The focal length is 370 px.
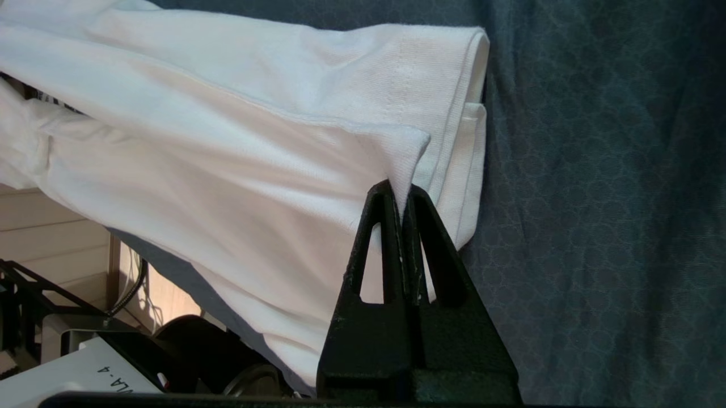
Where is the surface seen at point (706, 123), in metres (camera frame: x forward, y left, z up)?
(0.109, -0.103, 0.024)

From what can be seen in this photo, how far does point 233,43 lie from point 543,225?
0.163 meters

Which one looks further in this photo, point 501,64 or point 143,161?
point 143,161

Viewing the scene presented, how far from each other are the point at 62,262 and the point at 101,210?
1468 millimetres

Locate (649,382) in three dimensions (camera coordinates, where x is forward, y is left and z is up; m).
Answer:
(0.126, -0.099, -0.063)

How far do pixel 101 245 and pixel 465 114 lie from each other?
1.814 metres

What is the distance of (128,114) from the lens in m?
0.195

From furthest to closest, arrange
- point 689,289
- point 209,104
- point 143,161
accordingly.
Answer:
point 143,161, point 209,104, point 689,289

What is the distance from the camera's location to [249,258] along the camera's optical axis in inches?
8.18

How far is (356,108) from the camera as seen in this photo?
145 mm

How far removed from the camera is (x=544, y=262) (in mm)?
137

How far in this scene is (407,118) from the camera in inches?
5.36

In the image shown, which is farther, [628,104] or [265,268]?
[265,268]

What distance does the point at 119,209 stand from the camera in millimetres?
280

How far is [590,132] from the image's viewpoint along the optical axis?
0.410ft

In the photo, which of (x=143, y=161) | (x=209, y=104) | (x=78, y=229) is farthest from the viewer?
(x=78, y=229)

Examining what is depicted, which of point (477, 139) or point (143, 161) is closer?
point (477, 139)

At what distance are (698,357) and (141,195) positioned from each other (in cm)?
31.2

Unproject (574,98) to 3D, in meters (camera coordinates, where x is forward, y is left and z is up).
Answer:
(0.125, -0.072, 0.036)

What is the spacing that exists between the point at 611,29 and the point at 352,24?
108mm

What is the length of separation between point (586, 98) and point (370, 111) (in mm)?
76

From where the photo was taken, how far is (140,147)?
251 millimetres

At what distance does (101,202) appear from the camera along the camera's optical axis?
0.302 meters
